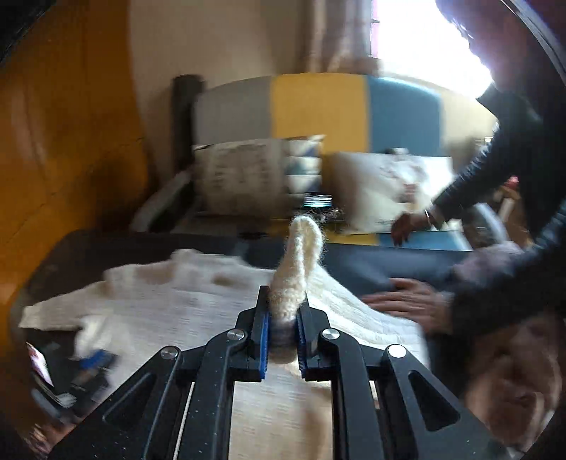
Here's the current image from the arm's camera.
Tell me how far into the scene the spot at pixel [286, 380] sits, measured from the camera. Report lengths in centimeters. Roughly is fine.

The spot at pixel [286, 380] sits about 22 cm away.

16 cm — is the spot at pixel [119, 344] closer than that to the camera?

no

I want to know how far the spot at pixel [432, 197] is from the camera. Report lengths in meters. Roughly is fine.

Depth: 0.63 m.

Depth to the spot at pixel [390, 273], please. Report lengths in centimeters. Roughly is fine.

35 cm, roughly.

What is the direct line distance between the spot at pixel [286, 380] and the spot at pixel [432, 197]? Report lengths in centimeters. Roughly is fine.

It's about 75 cm.

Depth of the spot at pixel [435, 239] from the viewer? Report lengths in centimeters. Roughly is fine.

That's 64 cm.

